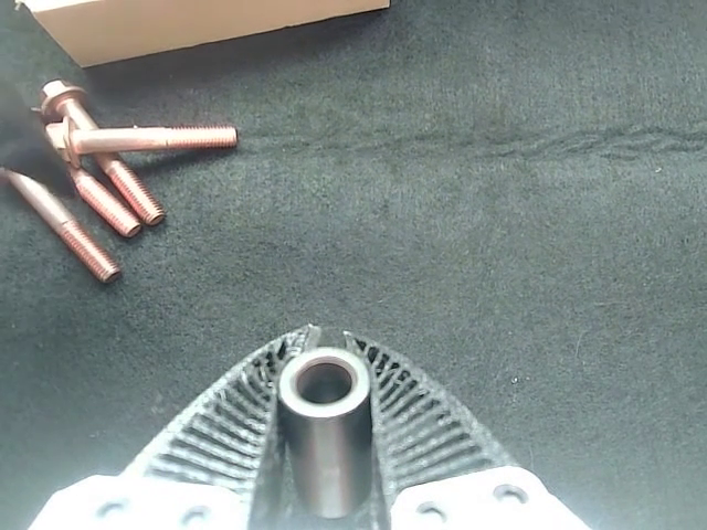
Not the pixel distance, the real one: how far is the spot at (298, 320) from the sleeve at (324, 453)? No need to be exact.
That's roughly 0.12 m.
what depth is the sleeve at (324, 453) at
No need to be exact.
The sleeve at (324, 453) sits about 0.10 m away.
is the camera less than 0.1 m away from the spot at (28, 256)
No.
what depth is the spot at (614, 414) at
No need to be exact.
It's 0.21 m away.
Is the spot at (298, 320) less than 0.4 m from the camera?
Yes.
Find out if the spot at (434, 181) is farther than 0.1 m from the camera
Yes.
